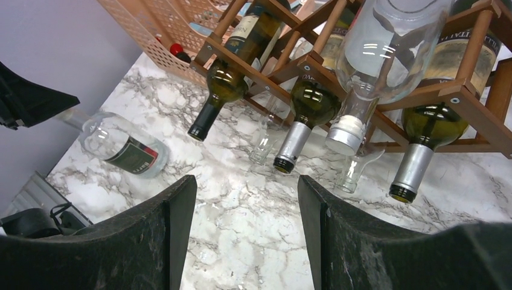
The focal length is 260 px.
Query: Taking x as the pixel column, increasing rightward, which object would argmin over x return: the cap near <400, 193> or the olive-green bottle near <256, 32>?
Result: the olive-green bottle
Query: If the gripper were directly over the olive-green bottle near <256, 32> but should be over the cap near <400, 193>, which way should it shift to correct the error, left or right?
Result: right
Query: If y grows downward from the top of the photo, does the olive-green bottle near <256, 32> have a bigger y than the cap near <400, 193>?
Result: no
